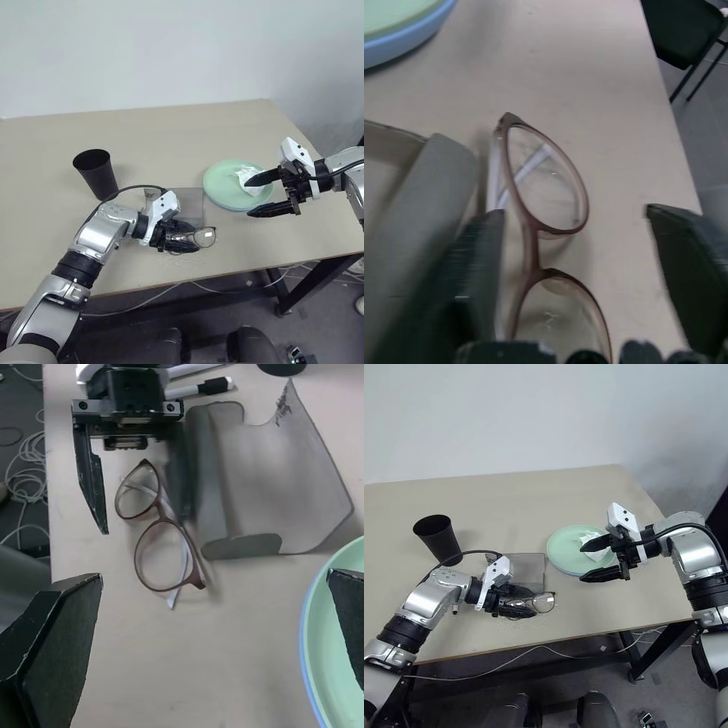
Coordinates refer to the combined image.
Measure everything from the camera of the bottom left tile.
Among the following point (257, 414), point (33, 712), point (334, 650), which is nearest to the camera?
point (33, 712)

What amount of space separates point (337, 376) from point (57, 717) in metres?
0.407

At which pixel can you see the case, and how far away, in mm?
(258, 480), 273 mm

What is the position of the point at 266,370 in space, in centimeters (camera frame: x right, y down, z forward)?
(8.9, -18.4, 35.8)

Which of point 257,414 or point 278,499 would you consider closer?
point 278,499

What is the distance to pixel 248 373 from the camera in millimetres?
359

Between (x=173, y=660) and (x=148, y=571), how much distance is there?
6.3 cm

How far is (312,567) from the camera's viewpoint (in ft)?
0.788

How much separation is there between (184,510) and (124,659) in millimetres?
114

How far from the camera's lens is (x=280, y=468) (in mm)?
278

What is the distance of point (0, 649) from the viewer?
63 millimetres

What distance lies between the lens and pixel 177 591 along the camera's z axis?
232 millimetres

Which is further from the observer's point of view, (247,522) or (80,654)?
(247,522)

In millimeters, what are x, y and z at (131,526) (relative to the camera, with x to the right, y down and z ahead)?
(-38, -14, 257)

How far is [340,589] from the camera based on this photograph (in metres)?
0.098

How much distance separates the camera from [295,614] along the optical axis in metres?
0.222

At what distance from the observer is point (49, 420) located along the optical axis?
32.7 cm

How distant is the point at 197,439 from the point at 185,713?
0.679 feet
